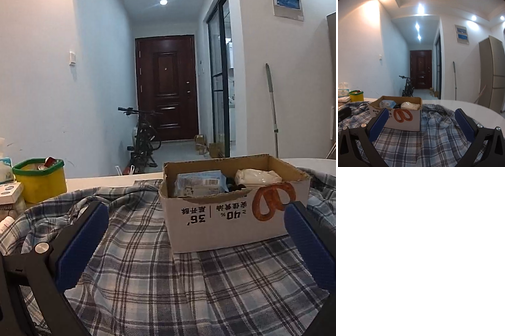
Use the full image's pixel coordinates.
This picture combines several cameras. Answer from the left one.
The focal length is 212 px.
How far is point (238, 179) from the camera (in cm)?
34.3
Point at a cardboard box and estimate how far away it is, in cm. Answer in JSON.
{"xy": [232, 212], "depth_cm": 26.4}
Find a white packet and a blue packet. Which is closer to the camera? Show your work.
White packet: pixel (254, 175), depth ≈ 34.0 cm
Blue packet: pixel (199, 182), depth ≈ 30.9 cm
Comparison: 30.9 < 34.0
Answer: blue packet
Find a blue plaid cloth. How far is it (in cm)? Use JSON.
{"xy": [180, 287], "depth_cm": 20.6}
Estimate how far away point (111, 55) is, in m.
2.17
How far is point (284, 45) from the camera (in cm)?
157.1
